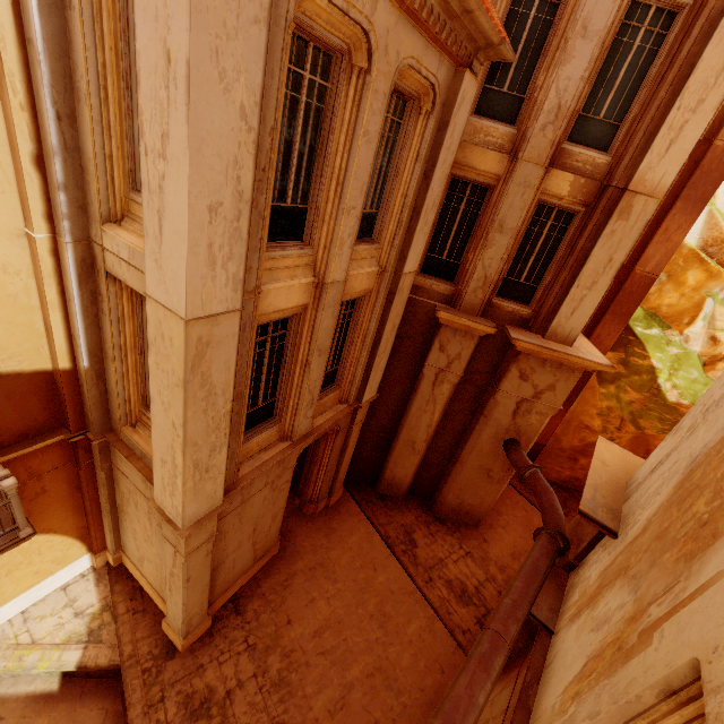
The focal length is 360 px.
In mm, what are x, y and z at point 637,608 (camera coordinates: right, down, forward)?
(3439, 3072, 4520)

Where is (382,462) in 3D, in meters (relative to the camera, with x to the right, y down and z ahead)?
(0.78, 3.72, 13.45)

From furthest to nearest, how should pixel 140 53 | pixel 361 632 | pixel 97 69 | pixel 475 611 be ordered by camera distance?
pixel 475 611 → pixel 361 632 → pixel 97 69 → pixel 140 53

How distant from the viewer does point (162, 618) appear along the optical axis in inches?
344

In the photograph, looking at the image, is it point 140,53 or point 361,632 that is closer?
point 140,53

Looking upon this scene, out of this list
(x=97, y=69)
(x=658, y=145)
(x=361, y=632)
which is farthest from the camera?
(x=361, y=632)

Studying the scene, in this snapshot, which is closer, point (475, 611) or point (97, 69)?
point (97, 69)

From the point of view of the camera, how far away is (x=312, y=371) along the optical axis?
755 centimetres

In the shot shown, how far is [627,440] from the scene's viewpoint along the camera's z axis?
49.6 feet

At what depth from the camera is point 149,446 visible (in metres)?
6.80

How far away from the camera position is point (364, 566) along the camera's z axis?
1110cm

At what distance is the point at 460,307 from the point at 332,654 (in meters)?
9.54

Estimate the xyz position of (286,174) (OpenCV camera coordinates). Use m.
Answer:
(-1.08, -2.69, 5.20)

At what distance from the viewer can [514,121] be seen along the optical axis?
8430mm

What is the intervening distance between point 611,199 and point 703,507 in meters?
7.04

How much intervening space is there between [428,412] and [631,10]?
10.3m

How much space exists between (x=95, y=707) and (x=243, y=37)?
12174mm

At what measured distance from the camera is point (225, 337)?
4.78 meters

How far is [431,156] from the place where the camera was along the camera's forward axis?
7316 mm

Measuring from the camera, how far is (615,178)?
8.27 meters

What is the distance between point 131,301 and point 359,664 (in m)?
9.70

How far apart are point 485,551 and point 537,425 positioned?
5.05m
